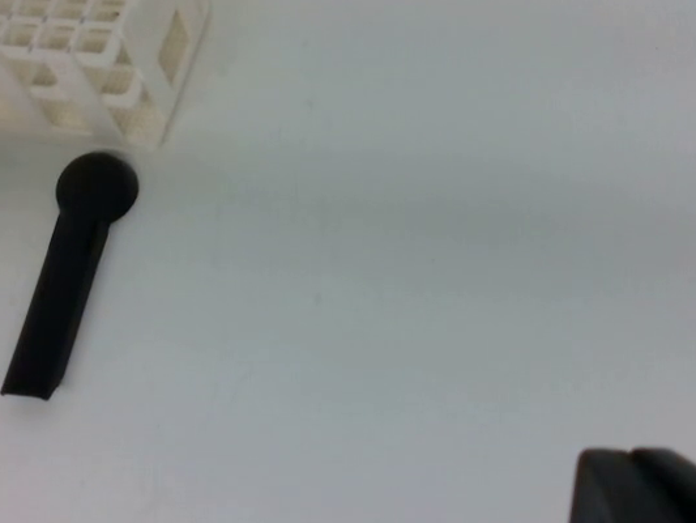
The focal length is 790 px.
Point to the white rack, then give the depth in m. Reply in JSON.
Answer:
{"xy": [47, 42], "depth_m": 0.393}

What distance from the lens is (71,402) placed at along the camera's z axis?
0.393 m

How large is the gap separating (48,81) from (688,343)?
34.7cm

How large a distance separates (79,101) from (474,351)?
24.5cm

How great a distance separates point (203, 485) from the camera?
36.7cm

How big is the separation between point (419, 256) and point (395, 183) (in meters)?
0.046

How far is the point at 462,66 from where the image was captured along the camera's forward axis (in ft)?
1.501

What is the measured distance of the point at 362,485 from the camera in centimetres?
36.0

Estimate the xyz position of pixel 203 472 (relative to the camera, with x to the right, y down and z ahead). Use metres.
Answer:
(-0.069, 0.100, 0.370)

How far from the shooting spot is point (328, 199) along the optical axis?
0.428m

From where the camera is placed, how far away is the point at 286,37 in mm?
481

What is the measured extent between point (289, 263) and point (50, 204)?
147 millimetres

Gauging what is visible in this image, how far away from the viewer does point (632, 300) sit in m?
0.386

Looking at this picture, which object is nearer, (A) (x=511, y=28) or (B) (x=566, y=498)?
(B) (x=566, y=498)

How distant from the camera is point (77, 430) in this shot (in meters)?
0.386

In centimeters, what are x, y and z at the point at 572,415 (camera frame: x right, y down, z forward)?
(10.2, 7.0, 36.5)
